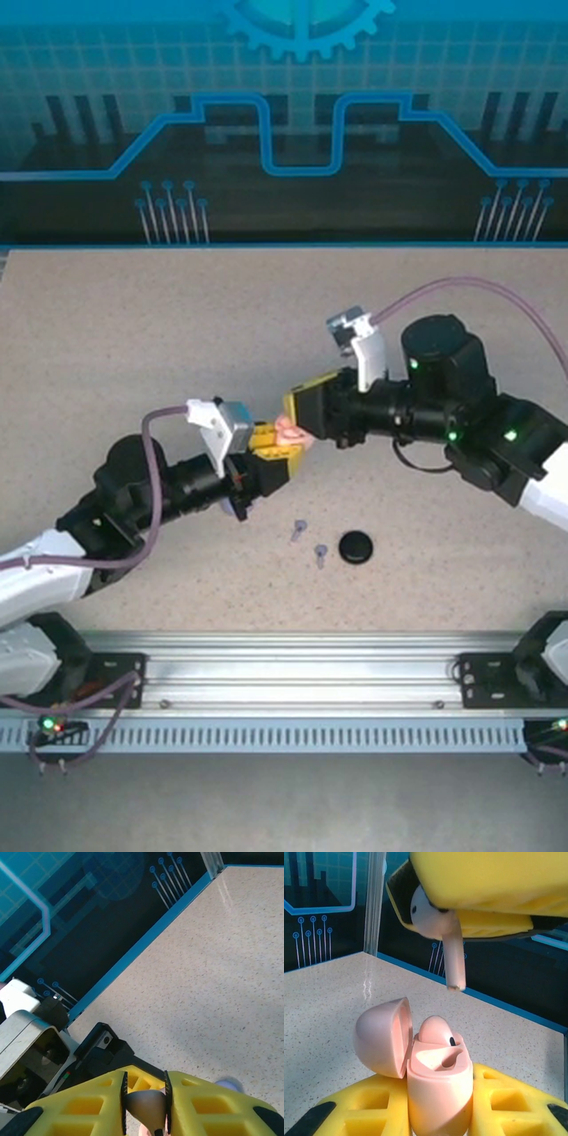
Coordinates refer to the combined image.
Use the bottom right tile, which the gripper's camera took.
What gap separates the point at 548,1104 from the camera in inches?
2.32

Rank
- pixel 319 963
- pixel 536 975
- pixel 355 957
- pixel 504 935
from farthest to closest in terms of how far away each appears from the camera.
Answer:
pixel 355 957 > pixel 319 963 > pixel 536 975 > pixel 504 935

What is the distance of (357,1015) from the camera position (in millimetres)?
515

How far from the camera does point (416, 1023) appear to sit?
527mm

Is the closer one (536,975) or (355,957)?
(536,975)

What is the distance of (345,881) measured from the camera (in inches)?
27.75

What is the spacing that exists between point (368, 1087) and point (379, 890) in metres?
0.824

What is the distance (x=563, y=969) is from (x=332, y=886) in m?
0.691

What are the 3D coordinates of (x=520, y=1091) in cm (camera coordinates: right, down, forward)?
(2.7, 2.8, 6.5)

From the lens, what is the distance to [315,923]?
675 mm

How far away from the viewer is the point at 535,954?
62.7 cm

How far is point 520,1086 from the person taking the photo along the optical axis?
6.7 centimetres

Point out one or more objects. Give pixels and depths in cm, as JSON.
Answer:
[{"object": "pink charging case", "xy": [437, 1080], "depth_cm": 6.1}]

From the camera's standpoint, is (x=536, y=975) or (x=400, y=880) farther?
(x=536, y=975)

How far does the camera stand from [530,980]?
65.7cm

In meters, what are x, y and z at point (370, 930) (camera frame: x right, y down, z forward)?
(-0.204, -0.231, 0.852)

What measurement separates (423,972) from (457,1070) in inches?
29.55
